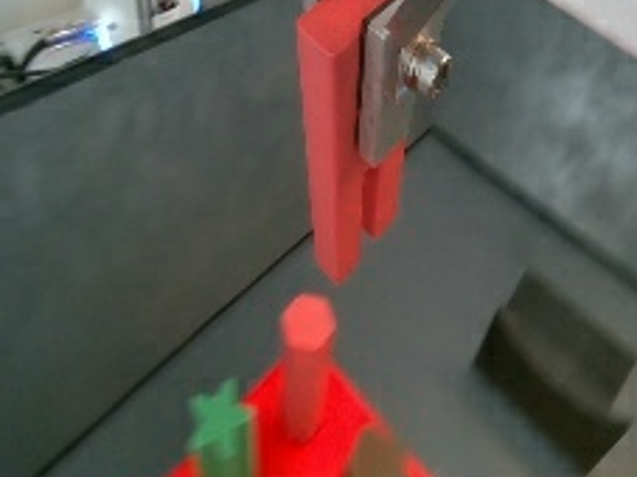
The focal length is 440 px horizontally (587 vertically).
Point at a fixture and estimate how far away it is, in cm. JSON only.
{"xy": [559, 360], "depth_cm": 45.4}
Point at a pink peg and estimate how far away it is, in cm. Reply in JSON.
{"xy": [310, 368], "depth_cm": 28.4}
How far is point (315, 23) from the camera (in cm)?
11.7
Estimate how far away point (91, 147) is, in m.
0.388
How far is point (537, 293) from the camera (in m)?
0.475
